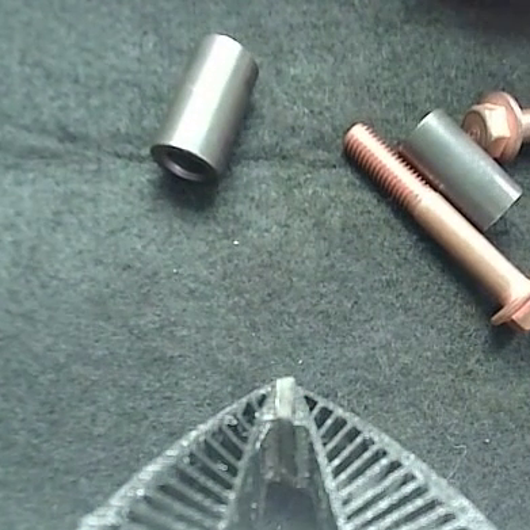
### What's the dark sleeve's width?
1.8 cm

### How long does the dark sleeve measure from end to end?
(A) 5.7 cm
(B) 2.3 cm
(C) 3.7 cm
(C) 3.7 cm

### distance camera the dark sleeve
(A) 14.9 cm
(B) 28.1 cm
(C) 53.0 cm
(A) 14.9 cm

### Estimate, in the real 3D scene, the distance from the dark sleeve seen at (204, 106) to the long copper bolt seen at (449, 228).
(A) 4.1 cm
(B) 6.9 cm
(B) 6.9 cm

